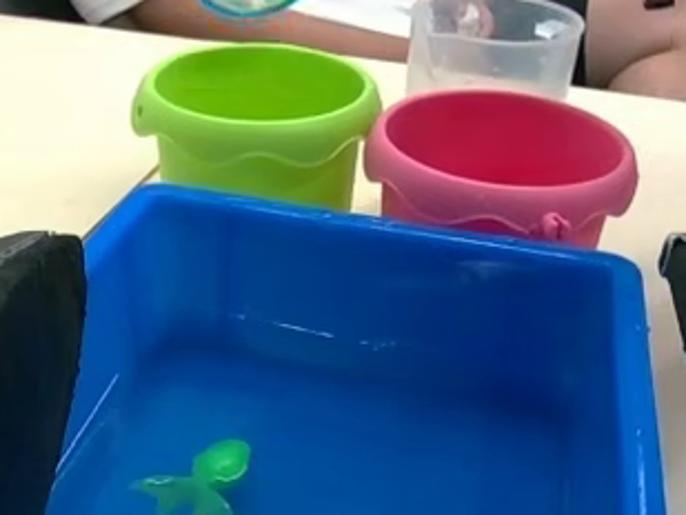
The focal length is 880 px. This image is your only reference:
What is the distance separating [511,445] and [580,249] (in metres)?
0.07

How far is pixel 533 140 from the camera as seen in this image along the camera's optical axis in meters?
0.40

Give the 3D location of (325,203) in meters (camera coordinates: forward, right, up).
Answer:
(0.390, -0.009, 0.024)

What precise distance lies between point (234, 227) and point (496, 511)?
0.14 meters

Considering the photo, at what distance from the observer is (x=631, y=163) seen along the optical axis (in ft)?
1.16

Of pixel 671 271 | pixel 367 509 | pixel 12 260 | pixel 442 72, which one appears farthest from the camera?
pixel 442 72

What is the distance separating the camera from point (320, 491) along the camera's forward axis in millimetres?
290

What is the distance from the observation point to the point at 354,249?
0.32m

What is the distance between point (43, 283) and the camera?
0.264ft

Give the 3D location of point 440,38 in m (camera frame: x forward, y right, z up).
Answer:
(0.413, 0.045, 0.102)

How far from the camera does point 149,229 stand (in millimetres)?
322

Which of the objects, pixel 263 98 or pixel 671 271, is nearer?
pixel 671 271

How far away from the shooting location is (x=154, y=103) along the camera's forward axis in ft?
1.25

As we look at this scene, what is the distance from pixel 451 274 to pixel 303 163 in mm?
90

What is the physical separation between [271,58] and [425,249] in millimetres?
168

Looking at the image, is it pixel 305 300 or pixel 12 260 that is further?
pixel 305 300

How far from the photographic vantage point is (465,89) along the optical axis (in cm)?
40.4
